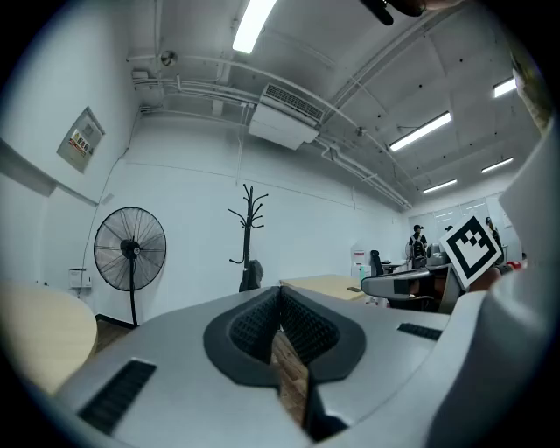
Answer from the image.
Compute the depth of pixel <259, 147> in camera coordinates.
7.3 feet.
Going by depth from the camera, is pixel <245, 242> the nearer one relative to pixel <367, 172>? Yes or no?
Yes.
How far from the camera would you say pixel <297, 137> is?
6.7 feet.
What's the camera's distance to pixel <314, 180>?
8.6 feet.
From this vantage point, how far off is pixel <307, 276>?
6.8 feet.
